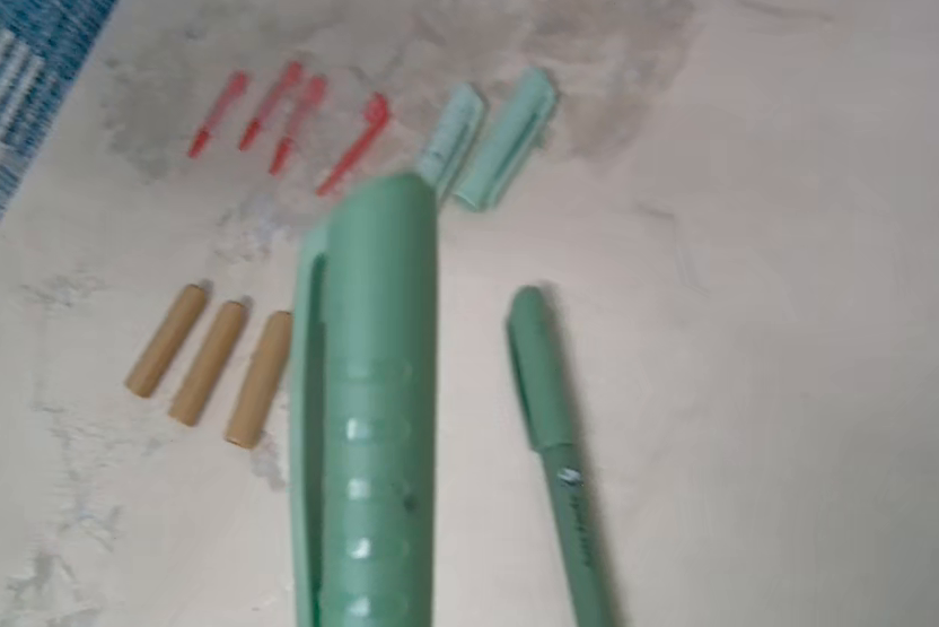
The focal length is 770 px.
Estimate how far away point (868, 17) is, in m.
0.251
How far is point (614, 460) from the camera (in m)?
0.246
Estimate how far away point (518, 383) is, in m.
0.265
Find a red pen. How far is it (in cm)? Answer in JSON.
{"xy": [374, 106], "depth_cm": 35.8}
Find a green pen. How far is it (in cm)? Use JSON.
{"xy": [532, 342], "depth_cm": 26.3}
